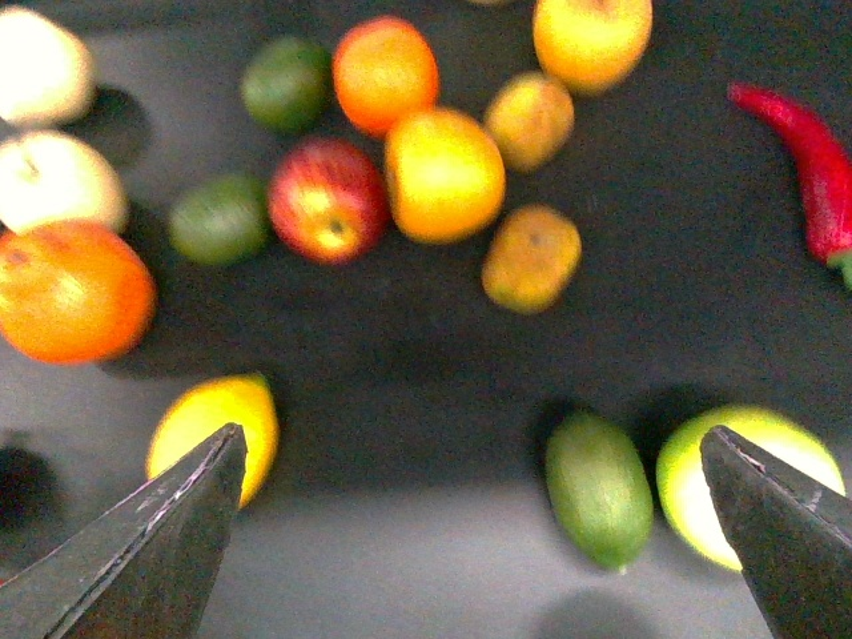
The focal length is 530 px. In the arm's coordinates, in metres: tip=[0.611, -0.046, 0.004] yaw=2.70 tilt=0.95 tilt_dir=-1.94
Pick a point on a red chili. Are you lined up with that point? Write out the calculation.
Red chili: pixel (811, 160)
Where the gripper would land if it went straight down: (474, 525)
Gap right in the picture ≈ 0.219 m
Gap up in the picture ≈ 0.217 m
Picture right, in the arm's axes = (cos(yaw), sin(yaw)) = (cos(2.70), sin(2.70)) = (-0.904, 0.427)
Picture up, in the arm's axes = (-sin(yaw), cos(yaw)) = (-0.427, -0.904)
Move = gap right × picture right + gap up × picture up = 0.219 × (-0.904, 0.427) + 0.217 × (-0.427, -0.904) = (-0.291, -0.103) m
New position = tip + move = (0.611, -0.046) + (-0.291, -0.103) = (0.320, -0.149) m
Distance to move = √((-0.291)² + (-0.103)²) = 0.309 m
Lined up (within 0.02 m)? 0.309 ≥ 0.02, so no
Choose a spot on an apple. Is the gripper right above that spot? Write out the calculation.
Apple: pixel (329, 200)
Where the gripper would land if it went straight down: (474, 525)
Gap right in the picture ≈ -0.079 m
Gap up in the picture ≈ 0.170 m
Picture right, in the arm's axes = (cos(yaw), sin(yaw)) = (cos(2.70), sin(2.70)) = (-0.904, 0.427)
Picture up, in the arm's axes = (-sin(yaw), cos(yaw)) = (-0.427, -0.904)
Move = gap right × picture right + gap up × picture up = -0.079 × (-0.904, 0.427) + 0.170 × (-0.427, -0.904) = (-0.001, -0.187) m
New position = tip + move = (0.611, -0.046) + (-0.001, -0.187) = (0.610, -0.233) m
Distance to move = √((-0.001)² + (-0.187)²) = 0.187 m
Lined up (within 0.02 m)? 0.187 ≥ 0.02, so no
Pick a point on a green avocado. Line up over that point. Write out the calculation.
Green avocado: pixel (599, 489)
Where the gripper would land if it went straight down: (474, 525)
Gap right in the picture ≈ 0.061 m
Gap up in the picture ≈ 0.013 m
Picture right, in the arm's axes = (cos(yaw), sin(yaw)) = (cos(2.70), sin(2.70)) = (-0.904, 0.427)
Picture up, in the arm's axes = (-sin(yaw), cos(yaw)) = (-0.427, -0.904)
Move = gap right × picture right + gap up × picture up = 0.061 × (-0.904, 0.427) + 0.013 × (-0.427, -0.904) = (-0.061, 0.014) m
New position = tip + move = (0.611, -0.046) + (-0.061, 0.014) = (0.550, -0.032) m
Distance to move = √((-0.061)² + 0.014²) = 0.063 m
Lined up before the move (within 0.02 m)? 0.063 ≥ 0.02, so no
